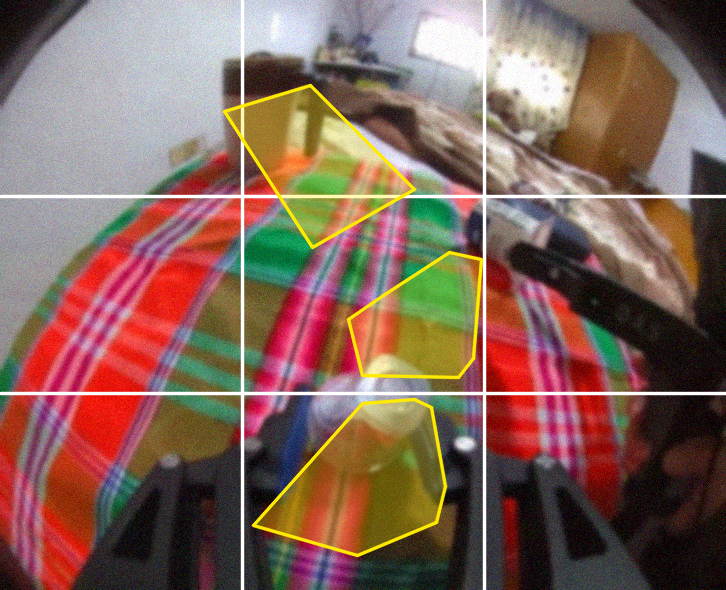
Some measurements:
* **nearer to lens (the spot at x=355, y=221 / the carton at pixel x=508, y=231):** carton at pixel x=508, y=231
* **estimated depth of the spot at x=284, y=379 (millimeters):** 124
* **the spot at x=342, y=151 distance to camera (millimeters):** 446
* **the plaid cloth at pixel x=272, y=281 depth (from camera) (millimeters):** 158
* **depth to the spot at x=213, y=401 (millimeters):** 110
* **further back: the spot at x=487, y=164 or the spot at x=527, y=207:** spot at x=487, y=164
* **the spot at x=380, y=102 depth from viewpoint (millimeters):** 607
